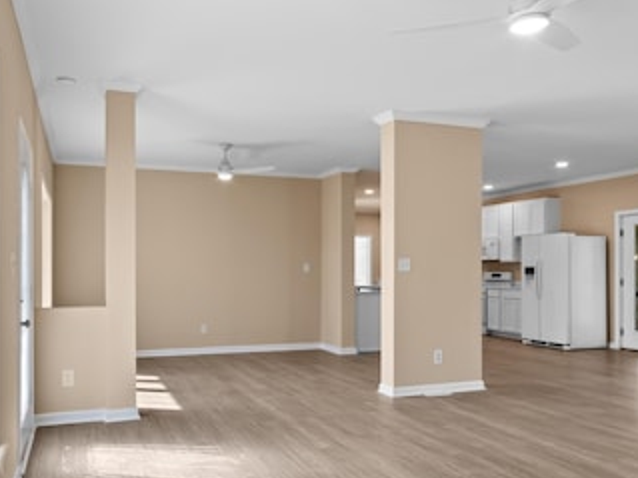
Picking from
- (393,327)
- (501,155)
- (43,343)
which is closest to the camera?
(43,343)

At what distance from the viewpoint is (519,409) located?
5.18 meters

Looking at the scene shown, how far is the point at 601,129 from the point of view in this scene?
6.23m

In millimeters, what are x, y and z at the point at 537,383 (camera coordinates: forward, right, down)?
(6328, 2205, 1470)

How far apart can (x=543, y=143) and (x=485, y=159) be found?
3.28ft

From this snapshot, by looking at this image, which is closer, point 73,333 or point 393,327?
point 73,333

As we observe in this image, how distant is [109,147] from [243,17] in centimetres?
182

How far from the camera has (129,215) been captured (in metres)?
4.58

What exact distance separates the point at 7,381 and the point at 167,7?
2046 mm

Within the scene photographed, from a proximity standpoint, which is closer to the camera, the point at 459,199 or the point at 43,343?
the point at 43,343

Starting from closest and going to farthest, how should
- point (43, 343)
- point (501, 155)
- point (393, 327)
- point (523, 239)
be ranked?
point (43, 343) < point (393, 327) < point (501, 155) < point (523, 239)

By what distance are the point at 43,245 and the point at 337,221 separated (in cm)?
379

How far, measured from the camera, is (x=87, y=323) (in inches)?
182

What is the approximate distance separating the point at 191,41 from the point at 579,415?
410 cm

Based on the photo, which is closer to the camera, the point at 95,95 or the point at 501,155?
the point at 95,95

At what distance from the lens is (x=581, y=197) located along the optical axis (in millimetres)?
9496

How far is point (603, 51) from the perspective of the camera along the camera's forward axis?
13.2 feet

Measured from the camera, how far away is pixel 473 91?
4.91m

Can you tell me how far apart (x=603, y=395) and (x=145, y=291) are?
539 centimetres

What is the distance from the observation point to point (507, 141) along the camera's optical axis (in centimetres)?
677

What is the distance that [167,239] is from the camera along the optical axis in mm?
8058

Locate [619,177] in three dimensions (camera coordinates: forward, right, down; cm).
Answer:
(888, 421, -87)

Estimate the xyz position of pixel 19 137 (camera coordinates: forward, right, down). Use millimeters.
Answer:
(3173, -1616, -548)
